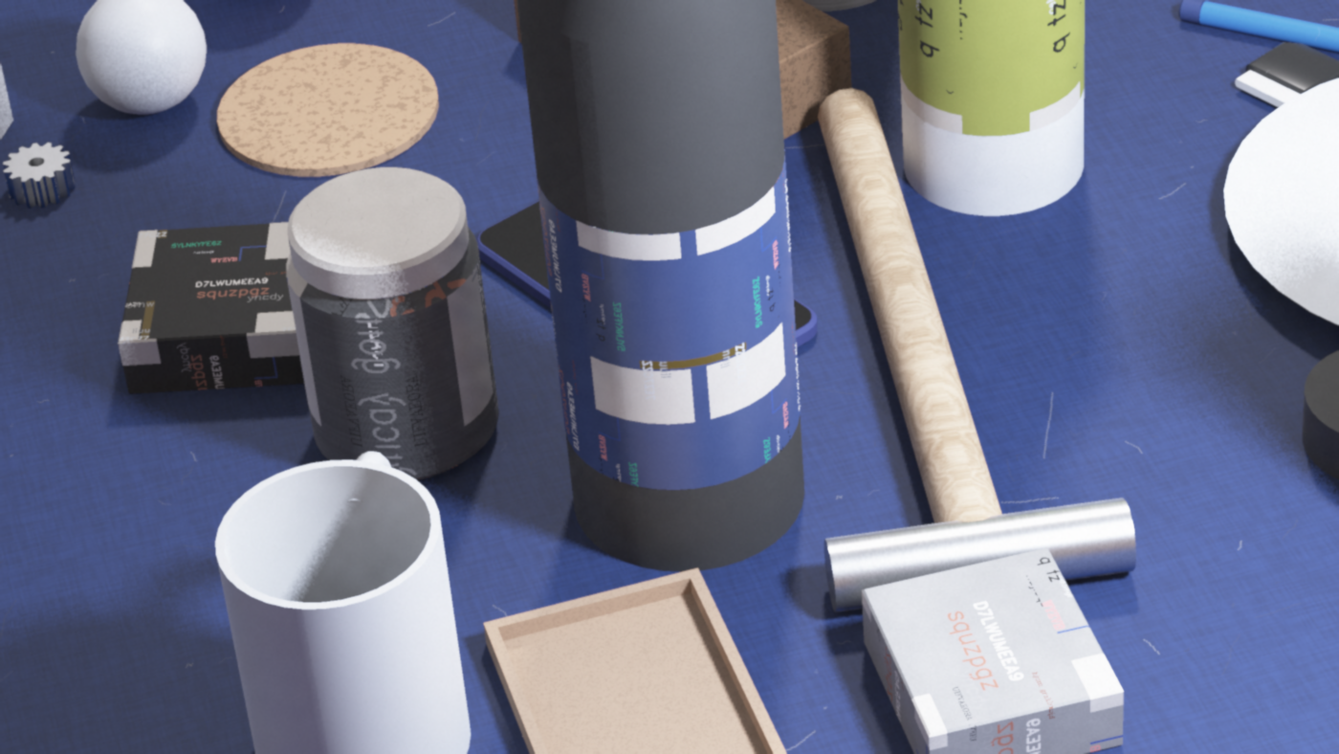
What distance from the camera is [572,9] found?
1.180 m

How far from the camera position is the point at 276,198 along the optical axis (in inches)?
60.03

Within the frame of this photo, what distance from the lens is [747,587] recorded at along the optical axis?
131.0 cm

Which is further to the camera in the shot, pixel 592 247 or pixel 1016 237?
pixel 1016 237

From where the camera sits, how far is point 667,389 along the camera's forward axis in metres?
1.265

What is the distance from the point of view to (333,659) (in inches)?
46.60

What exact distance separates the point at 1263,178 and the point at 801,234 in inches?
7.55

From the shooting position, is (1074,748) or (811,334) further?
(811,334)

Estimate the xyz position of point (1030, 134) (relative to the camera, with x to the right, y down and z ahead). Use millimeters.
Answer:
(148, -99, 1457)

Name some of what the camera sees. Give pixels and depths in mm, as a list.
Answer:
- box (209, 310): 1420 mm
- plug (1287, 73): 1530 mm

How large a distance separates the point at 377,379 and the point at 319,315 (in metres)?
0.033

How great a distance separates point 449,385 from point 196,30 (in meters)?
0.295

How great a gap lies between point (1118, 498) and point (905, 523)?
83mm

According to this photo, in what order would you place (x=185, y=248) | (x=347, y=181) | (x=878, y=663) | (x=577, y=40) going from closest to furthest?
1. (x=577, y=40)
2. (x=878, y=663)
3. (x=347, y=181)
4. (x=185, y=248)

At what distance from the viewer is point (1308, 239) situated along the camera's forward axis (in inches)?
56.55

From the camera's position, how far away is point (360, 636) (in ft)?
3.871

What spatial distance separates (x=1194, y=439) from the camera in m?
1.358

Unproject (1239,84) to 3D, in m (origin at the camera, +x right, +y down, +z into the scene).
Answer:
(0.245, -0.126, 1.534)
